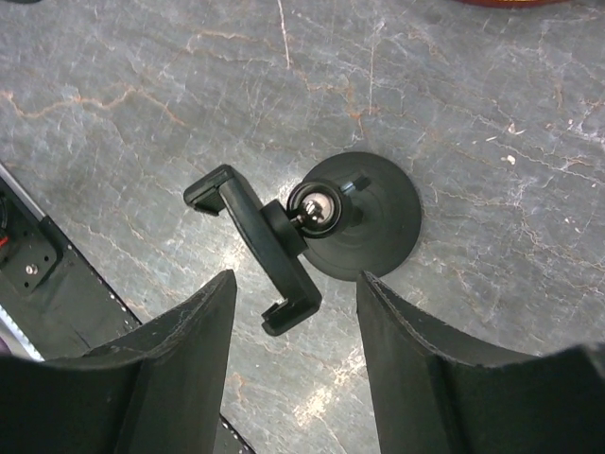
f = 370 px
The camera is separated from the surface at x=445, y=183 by 0.313 m.
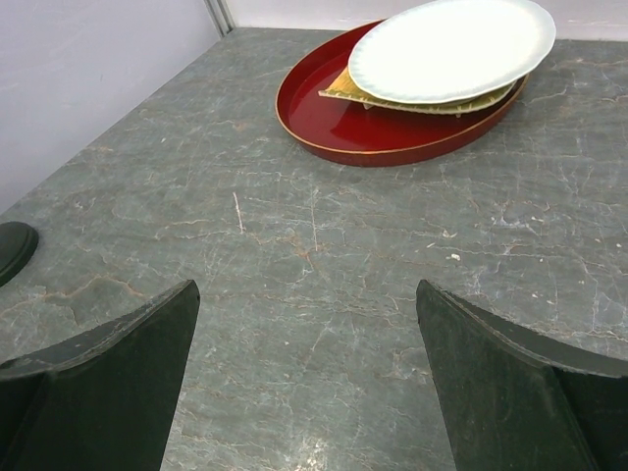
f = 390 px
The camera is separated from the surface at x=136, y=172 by 0.533 m.
